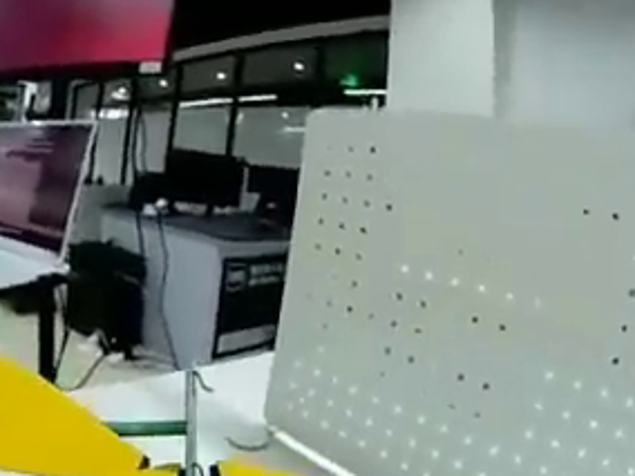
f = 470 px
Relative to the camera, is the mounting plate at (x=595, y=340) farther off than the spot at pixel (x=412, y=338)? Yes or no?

no

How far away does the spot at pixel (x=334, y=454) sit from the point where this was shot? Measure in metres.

about 0.469 metres

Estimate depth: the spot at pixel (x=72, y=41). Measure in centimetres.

about 57.0 centimetres

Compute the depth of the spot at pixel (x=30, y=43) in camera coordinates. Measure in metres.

about 0.581 metres

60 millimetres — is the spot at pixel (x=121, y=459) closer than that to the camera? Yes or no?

no

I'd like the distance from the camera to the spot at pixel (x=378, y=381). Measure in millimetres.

about 441 millimetres

